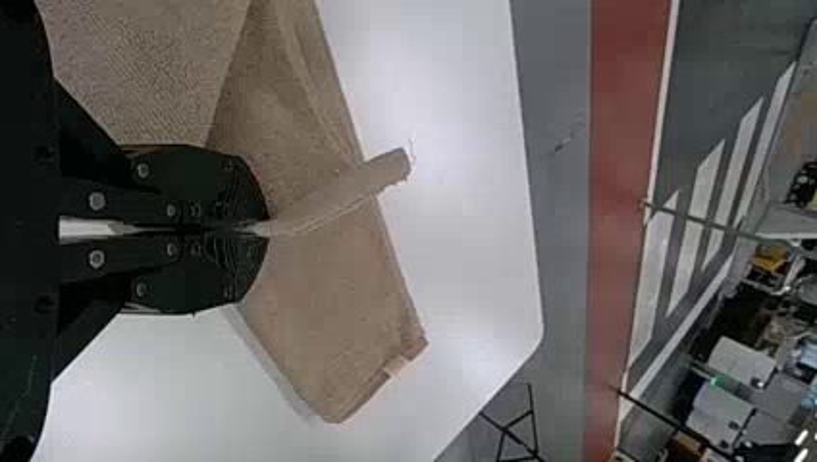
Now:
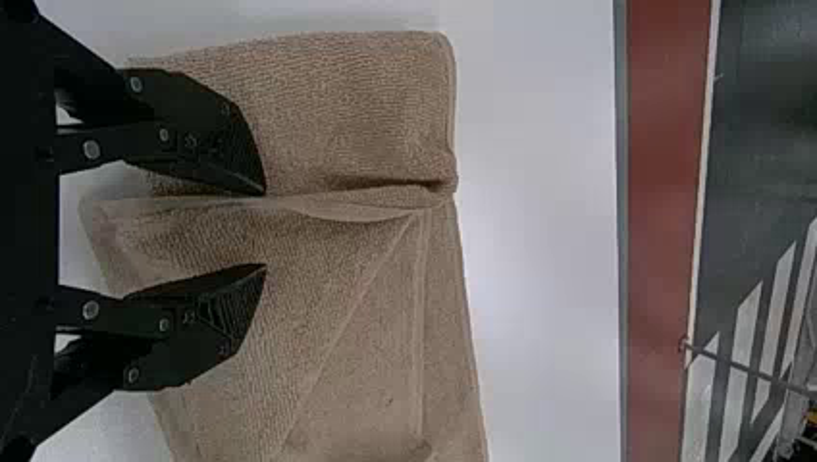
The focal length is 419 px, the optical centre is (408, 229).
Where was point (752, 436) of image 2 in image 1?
[702, 280]
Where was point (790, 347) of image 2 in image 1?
[745, 201]
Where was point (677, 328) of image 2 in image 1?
[637, 190]
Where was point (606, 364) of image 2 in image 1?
[513, 183]
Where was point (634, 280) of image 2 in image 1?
[596, 143]
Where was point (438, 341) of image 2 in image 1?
[323, 144]
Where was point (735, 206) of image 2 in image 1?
[702, 62]
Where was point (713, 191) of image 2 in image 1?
[680, 46]
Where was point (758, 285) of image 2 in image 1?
[719, 145]
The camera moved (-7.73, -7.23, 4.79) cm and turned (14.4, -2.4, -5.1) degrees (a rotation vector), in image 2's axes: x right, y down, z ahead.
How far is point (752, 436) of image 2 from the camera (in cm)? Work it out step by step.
Match in image 1: (702, 280)
Lens distortion: small
With the camera's turn undone = (702, 280) rotated by (-14.4, 2.4, 5.1) degrees = (742, 427)
Shift in x = 742 - 752 = -10 px
Pixels from centre = 742 - 408 = 334 px
Depth = (focal length * move right - pixels from centre * move ahead) / shift = (419 * (-7.73) - 334 * 4.79) / (-10) = (-3238.87 - 1599.86) / (-10) = -4838.73 / (-10) = 483.9 cm
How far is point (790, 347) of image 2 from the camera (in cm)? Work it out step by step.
Match in image 1: (745, 201)
Lens distortion: small
With the camera's turn undone = (745, 201) rotated by (-14.4, 2.4, 5.1) degrees = (780, 341)
Shift in x = 780 - 790 = -10 px
Pixels from centre = 780 - 408 = 372 px
Depth = (focal length * move right - pixels from centre * move ahead) / shift = (419 * (-7.73) - 372 * 4.79) / (-10) = (-3238.87 - 1781.88) / (-10) = -5020.75 / (-10) = 502.1 cm
